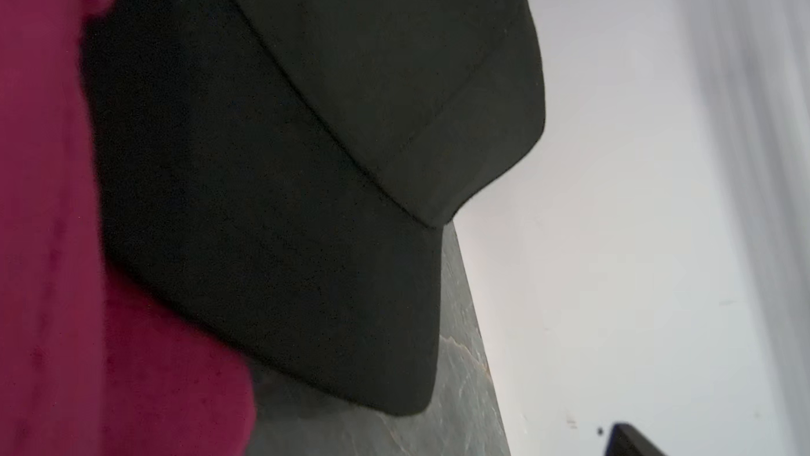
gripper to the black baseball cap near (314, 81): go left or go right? left
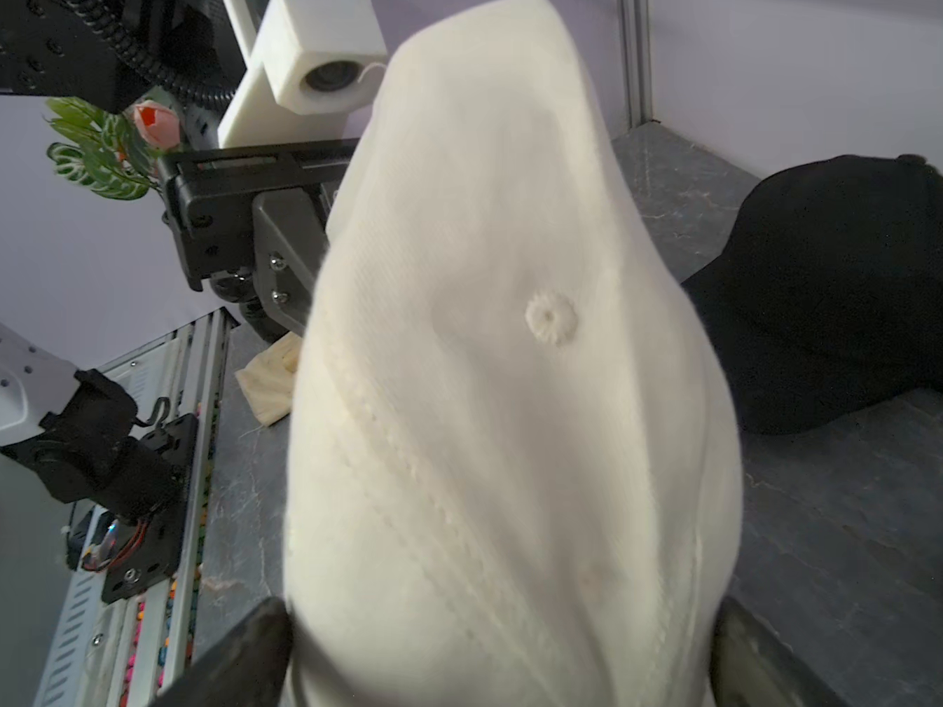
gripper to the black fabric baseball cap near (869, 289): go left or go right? right
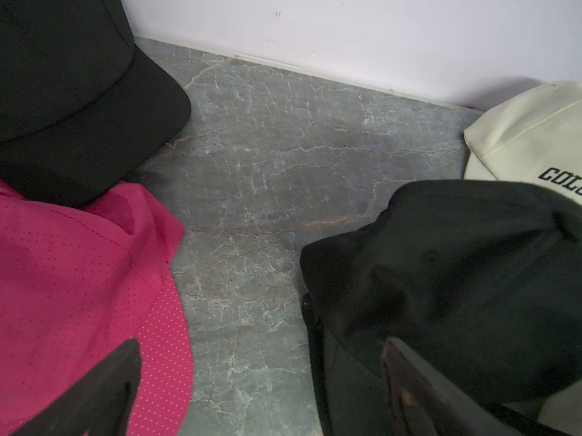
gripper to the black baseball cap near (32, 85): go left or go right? left
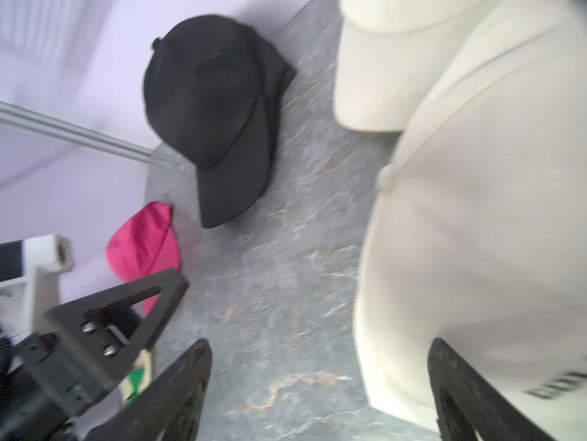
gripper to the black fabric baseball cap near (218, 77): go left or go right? left
